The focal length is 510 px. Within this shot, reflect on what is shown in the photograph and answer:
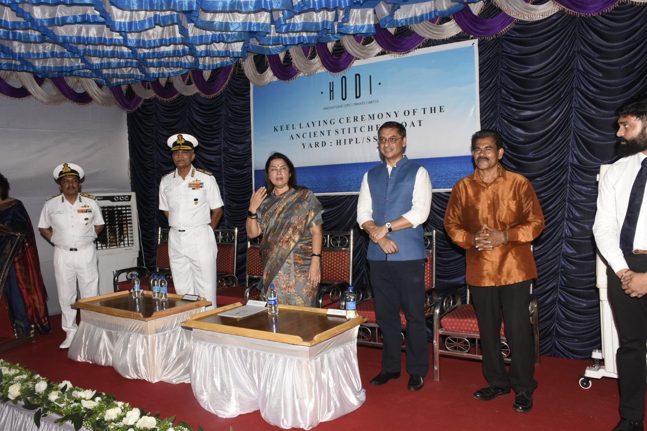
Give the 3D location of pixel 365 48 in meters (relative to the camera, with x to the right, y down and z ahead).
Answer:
(0.36, -1.42, 4.29)

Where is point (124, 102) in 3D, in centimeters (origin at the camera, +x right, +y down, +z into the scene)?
(-241, -137, 612)

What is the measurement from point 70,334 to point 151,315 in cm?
153

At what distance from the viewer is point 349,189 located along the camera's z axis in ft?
15.1

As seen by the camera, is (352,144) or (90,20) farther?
(352,144)

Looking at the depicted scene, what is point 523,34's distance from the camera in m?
3.76

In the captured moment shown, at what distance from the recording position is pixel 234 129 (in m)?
5.37

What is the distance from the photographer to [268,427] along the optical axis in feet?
8.84

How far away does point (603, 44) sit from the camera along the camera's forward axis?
137 inches

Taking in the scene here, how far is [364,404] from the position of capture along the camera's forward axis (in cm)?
295

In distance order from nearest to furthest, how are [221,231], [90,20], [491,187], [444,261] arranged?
[491,187] → [90,20] → [444,261] → [221,231]

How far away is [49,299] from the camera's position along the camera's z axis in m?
5.75

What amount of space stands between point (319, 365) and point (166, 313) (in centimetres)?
139

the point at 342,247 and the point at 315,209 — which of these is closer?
the point at 315,209

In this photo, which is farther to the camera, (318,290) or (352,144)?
(352,144)

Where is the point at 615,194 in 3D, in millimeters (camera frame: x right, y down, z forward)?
(1423, -101, 2461)

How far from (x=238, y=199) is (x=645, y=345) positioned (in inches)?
155

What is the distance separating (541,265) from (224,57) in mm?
3368

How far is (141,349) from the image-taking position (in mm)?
3465

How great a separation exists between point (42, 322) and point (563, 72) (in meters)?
5.01

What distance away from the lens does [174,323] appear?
11.6 ft

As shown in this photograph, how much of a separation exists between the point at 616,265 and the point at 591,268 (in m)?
1.41

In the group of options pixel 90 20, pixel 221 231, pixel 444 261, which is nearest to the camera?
pixel 90 20
